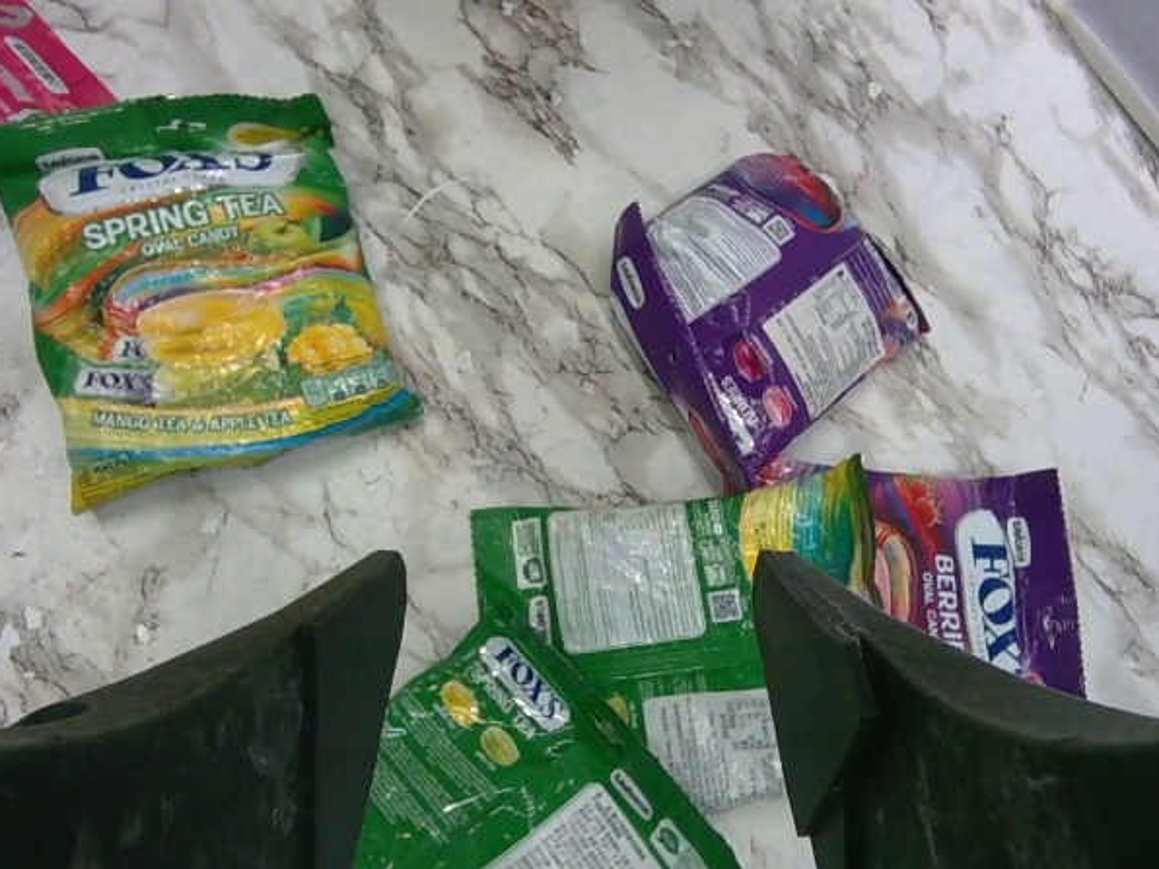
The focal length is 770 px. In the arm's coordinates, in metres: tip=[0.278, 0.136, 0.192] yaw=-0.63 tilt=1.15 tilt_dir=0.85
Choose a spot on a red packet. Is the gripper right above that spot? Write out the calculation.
Red packet: pixel (37, 76)
Where the gripper would land: (501, 622)
Error right in the picture ≈ -0.200 m
Error up in the picture ≈ 0.222 m
Picture right, in the arm's axes = (cos(yaw), sin(yaw)) = (cos(-0.63), sin(-0.63)) = (0.808, -0.589)
Picture up, in the arm's axes = (-sin(yaw), cos(yaw)) = (0.589, 0.808)
Move = error right × picture right + error up × picture up = -0.200 × (0.808, -0.589) + 0.222 × (0.589, 0.808) = (-0.031, 0.297) m
Goal = tip + move = (0.278, 0.136) + (-0.031, 0.297) = (0.247, 0.433) m
Distance to move = √((-0.031)² + 0.297²) = 0.299 m
Lined up (within 0.02 m)? 0.299 ≥ 0.02, so no
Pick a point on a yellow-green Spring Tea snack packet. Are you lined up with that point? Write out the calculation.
Yellow-green Spring Tea snack packet: pixel (210, 331)
Where the gripper would land: (501, 622)
Error right in the picture ≈ -0.116 m
Error up in the picture ≈ 0.106 m
Picture right, in the arm's axes = (cos(yaw), sin(yaw)) = (cos(-0.63), sin(-0.63)) = (0.808, -0.589)
Picture up, in the arm's axes = (-sin(yaw), cos(yaw)) = (0.589, 0.808)
Move = error right × picture right + error up × picture up = -0.116 × (0.808, -0.589) + 0.106 × (0.589, 0.808) = (-0.031, 0.154) m
Goal = tip + move = (0.278, 0.136) + (-0.031, 0.154) = (0.247, 0.290) m
Distance to move = √((-0.031)² + 0.154²) = 0.157 m
Lined up (within 0.02 m)? 0.157 ≥ 0.02, so no
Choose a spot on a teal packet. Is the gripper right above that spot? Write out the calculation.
Teal packet: pixel (638, 591)
Where the gripper would land: (501, 622)
Error right in the picture ≈ 0.051 m
Error up in the picture ≈ 0.011 m
Picture right, in the arm's axes = (cos(yaw), sin(yaw)) = (cos(-0.63), sin(-0.63)) = (0.808, -0.589)
Picture up, in the arm's axes = (-sin(yaw), cos(yaw)) = (0.589, 0.808)
Move = error right × picture right + error up × picture up = 0.051 × (0.808, -0.589) + 0.011 × (0.589, 0.808) = (0.048, -0.021) m
Goal = tip + move = (0.278, 0.136) + (0.048, -0.021) = (0.326, 0.115) m
Distance to move = √(0.048² + (-0.021)²) = 0.052 m
Lined up (within 0.02 m)? 0.052 ≥ 0.02, so no
